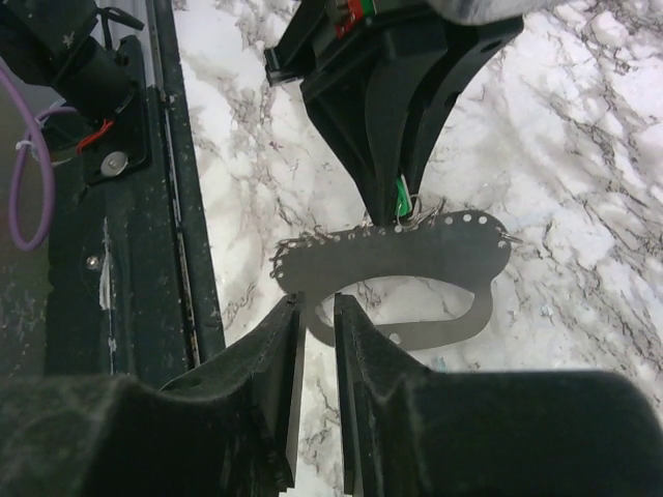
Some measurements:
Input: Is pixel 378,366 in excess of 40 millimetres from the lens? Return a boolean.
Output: True
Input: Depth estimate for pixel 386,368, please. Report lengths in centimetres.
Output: 8.0 centimetres.
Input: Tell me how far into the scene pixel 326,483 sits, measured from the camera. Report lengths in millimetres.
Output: 247 millimetres.
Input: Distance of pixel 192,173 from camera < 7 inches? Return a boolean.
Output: False
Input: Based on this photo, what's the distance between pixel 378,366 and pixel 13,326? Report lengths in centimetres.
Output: 39.8 centimetres.
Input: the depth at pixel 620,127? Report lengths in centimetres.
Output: 29.0 centimetres.
